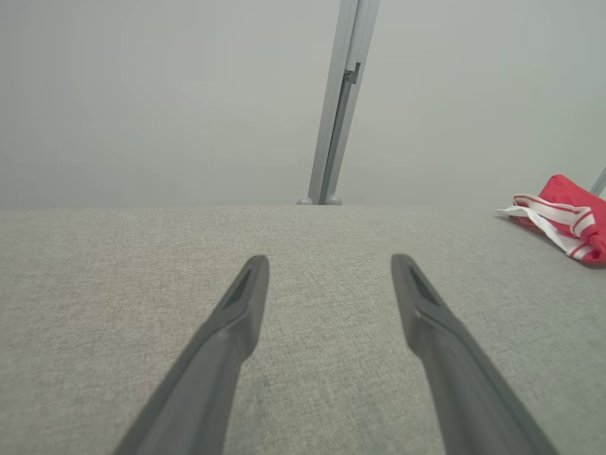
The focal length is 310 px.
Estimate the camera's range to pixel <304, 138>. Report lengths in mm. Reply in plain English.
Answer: The camera is separated from pixel <304, 138> by 597 millimeters.
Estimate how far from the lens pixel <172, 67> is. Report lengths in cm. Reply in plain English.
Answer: Pixel <172, 67> lies at roughly 47.6 centimeters from the camera.
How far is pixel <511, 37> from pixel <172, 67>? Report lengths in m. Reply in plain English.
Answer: Pixel <172, 67> lies at a distance from pixel <511, 37> of about 0.663 meters.
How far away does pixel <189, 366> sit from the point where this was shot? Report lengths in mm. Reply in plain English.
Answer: In camera coordinates, pixel <189, 366> has a depth of 68 millimeters.
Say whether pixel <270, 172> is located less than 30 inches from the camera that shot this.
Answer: yes
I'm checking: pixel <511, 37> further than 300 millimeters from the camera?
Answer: yes
